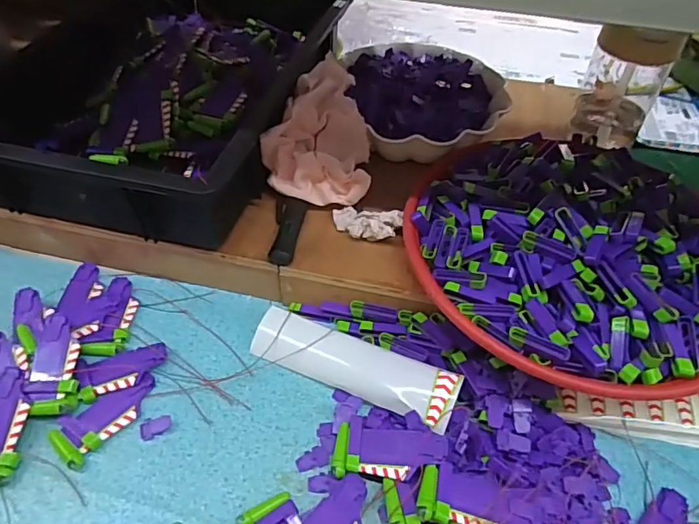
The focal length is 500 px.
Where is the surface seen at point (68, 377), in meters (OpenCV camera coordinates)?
(-0.245, 0.101, 0.437)

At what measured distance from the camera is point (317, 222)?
1.694 feet

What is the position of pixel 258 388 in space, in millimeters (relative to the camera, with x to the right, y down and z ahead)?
(-83, 115, 457)

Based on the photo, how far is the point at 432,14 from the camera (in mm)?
1060

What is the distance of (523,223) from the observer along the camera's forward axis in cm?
47.2

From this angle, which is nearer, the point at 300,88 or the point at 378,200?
the point at 300,88

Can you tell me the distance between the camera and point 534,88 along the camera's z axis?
72.8 centimetres

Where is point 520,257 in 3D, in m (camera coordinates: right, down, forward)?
(0.150, -0.004, 0.438)

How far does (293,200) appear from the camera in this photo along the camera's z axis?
1.709 feet

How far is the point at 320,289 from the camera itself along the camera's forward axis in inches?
19.15

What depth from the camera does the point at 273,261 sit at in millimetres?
474

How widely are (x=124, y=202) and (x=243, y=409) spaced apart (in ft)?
0.689

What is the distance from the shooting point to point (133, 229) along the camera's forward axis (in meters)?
0.469

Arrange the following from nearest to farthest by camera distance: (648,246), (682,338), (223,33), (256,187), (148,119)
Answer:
(682,338), (648,246), (256,187), (148,119), (223,33)

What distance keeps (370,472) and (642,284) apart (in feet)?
0.876

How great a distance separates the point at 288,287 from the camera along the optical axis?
498 millimetres

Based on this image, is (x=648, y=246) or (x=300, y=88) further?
(x=300, y=88)

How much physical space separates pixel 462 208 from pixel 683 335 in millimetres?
212

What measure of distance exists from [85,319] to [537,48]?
34.98 inches

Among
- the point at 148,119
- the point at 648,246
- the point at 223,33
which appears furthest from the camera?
the point at 223,33

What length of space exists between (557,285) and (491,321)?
0.066m

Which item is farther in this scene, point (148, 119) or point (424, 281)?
point (148, 119)
